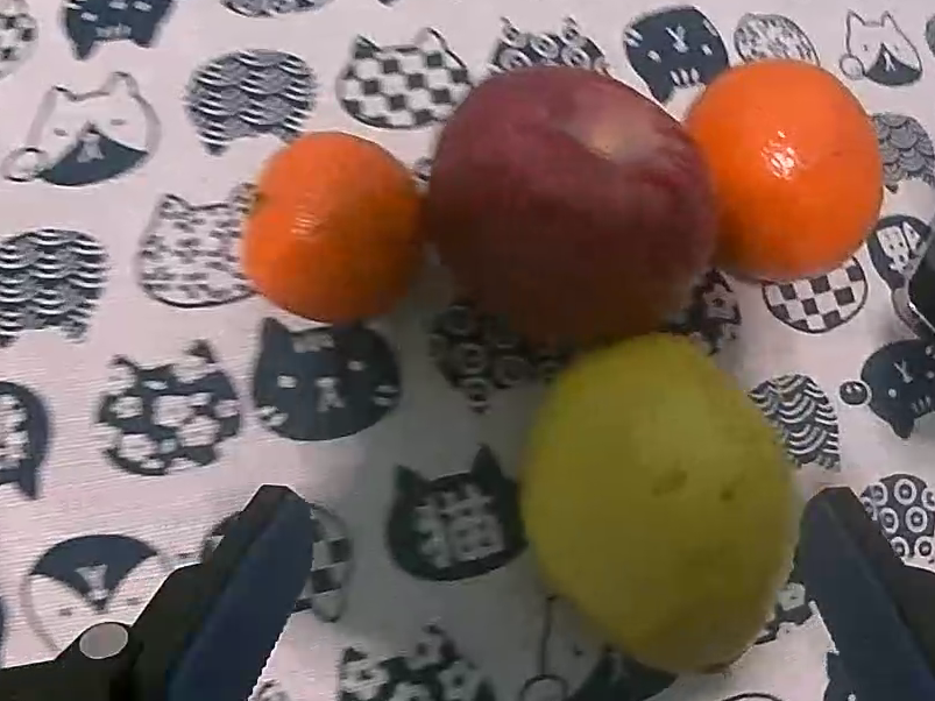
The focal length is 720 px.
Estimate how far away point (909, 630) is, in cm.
7.3
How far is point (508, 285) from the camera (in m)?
0.160
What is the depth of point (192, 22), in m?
0.193
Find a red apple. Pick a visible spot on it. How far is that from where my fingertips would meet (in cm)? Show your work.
Where the fingertips would meet: pixel (550, 487), depth ≈ 13.1 cm
Red apple: pixel (572, 216), depth ≈ 14.8 cm
Ahead = object depth − fingertip depth = 14.8 − 13.1 = 1.7 cm
Right of the fingertips ≈ 0.4 cm
Down from the fingertips ≈ -5.2 cm
Total distance = √(ahead² + right² + down²) = √(1.7² + 0.4² + (-5.2)²) = 5.5 cm
